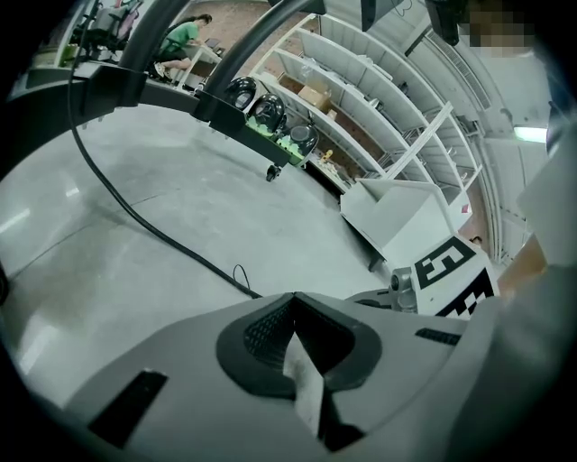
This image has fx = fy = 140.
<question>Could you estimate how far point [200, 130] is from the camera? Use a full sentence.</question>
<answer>In this image, the depth of point [200, 130] is roughly 41.0 centimeters.</answer>
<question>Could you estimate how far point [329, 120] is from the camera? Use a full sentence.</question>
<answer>In this image, the depth of point [329, 120] is roughly 119.1 centimeters.</answer>
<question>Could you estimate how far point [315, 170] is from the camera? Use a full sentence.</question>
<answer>In this image, the depth of point [315, 170] is roughly 180.7 centimeters.</answer>
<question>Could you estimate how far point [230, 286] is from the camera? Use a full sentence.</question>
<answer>In this image, the depth of point [230, 286] is roughly 13.7 centimeters.</answer>
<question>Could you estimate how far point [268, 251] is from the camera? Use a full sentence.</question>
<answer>In this image, the depth of point [268, 251] is roughly 21.6 centimeters.</answer>
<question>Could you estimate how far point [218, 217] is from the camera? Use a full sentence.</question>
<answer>In this image, the depth of point [218, 217] is roughly 19.6 centimeters.</answer>
